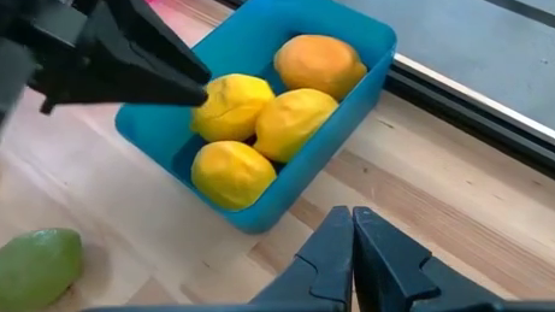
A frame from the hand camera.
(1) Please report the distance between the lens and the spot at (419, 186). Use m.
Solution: 0.289
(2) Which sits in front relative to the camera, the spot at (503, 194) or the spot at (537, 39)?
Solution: spot at (503, 194)
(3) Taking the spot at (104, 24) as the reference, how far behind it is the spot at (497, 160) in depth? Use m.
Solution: 0.100
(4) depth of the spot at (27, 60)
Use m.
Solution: 0.148
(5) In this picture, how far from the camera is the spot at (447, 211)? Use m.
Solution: 0.277
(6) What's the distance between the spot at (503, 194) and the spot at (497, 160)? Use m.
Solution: 0.029
